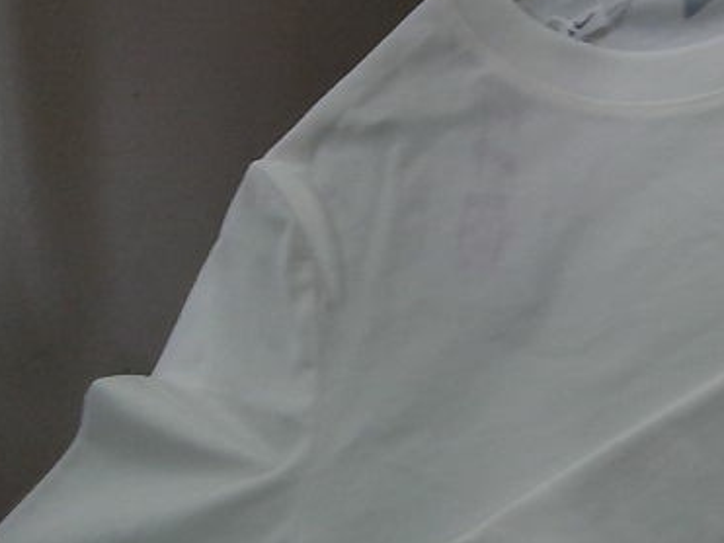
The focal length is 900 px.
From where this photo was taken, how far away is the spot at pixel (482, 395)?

~0.325 meters

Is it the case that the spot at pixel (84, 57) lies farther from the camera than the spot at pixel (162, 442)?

Yes

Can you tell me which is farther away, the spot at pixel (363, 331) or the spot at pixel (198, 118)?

The spot at pixel (198, 118)

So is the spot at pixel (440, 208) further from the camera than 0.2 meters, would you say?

Yes

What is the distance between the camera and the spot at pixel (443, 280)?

~0.342 meters

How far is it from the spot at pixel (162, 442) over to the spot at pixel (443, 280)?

~0.144 meters

